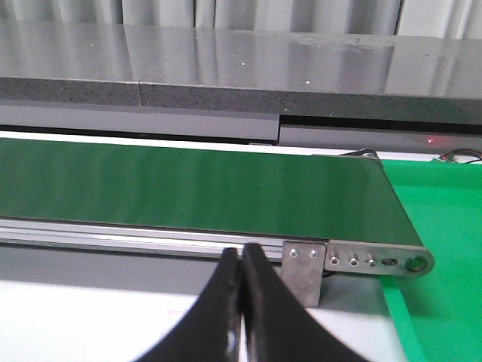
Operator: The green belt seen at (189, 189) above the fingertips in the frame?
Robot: yes
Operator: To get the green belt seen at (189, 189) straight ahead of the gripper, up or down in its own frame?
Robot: down
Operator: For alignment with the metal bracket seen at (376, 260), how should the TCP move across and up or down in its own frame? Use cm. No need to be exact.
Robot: right 10 centimeters, down 9 centimeters
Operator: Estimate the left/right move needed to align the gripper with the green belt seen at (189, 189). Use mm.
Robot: left 49 millimeters
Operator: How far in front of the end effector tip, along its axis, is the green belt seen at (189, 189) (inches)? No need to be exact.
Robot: 9 inches
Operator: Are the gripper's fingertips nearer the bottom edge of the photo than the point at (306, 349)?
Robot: no
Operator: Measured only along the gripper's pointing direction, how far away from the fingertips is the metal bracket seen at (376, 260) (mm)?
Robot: 140 millimeters
